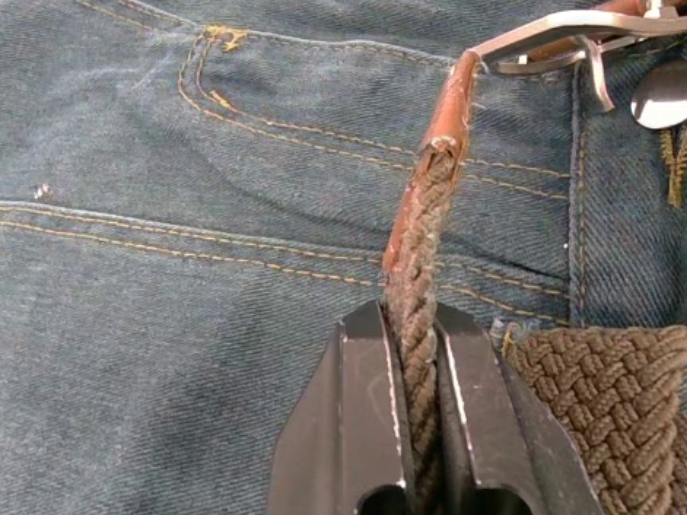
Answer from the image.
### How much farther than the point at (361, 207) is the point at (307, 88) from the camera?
~2.3 cm

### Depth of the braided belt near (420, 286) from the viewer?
~7.9 cm

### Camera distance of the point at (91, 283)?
~16.7 cm

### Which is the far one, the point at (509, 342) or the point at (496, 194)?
The point at (496, 194)

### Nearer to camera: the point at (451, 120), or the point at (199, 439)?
The point at (451, 120)

